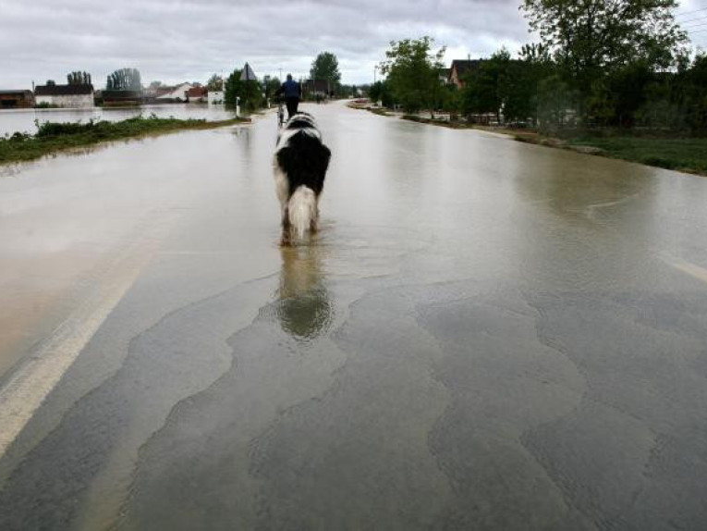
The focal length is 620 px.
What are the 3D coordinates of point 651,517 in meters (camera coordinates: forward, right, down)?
(2.28, 1.08, 0.92)

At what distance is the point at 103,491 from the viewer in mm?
2348

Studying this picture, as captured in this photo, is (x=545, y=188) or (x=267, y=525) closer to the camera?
(x=267, y=525)

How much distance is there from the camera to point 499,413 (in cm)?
299

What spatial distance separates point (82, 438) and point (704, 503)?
2543mm

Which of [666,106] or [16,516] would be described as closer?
[16,516]

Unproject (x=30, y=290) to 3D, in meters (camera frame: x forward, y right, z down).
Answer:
(4.86, -2.56, 0.20)

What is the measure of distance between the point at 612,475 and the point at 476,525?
27.1 inches

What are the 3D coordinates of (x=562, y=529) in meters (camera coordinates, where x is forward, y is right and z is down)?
(2.21, 0.74, 0.94)

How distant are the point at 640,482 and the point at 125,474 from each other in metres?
2.05

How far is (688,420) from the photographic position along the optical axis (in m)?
2.96

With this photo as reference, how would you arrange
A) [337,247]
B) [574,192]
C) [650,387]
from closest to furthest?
[650,387]
[337,247]
[574,192]

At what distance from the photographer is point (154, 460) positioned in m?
2.56

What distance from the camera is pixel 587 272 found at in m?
5.55

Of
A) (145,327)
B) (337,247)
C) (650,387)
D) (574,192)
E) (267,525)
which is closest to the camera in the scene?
(267,525)

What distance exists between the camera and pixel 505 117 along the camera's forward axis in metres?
36.7

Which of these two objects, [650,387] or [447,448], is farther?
[650,387]

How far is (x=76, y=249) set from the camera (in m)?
6.18

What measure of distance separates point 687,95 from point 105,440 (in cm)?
3006

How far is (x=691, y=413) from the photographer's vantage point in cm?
303

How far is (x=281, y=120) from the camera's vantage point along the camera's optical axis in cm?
1054

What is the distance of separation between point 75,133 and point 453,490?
26.7 metres

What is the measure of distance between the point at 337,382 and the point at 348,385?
7cm
